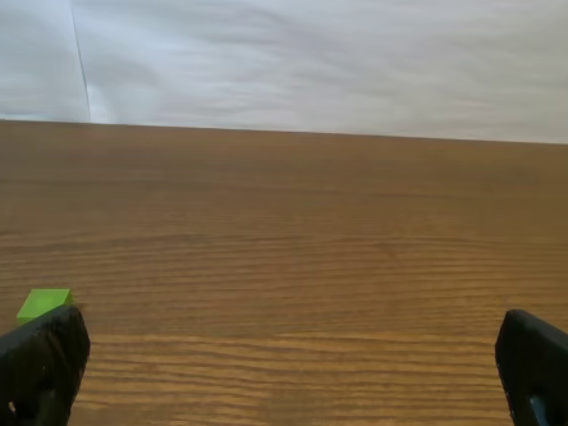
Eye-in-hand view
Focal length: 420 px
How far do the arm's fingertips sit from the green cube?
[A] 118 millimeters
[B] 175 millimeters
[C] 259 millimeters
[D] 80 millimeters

C

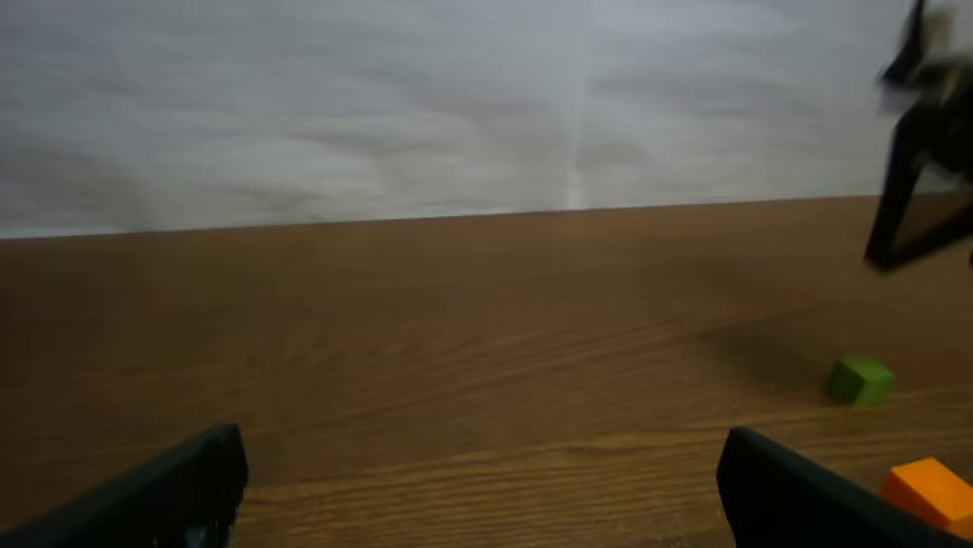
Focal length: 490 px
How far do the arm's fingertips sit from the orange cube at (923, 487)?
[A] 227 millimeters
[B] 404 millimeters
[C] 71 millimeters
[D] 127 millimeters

A

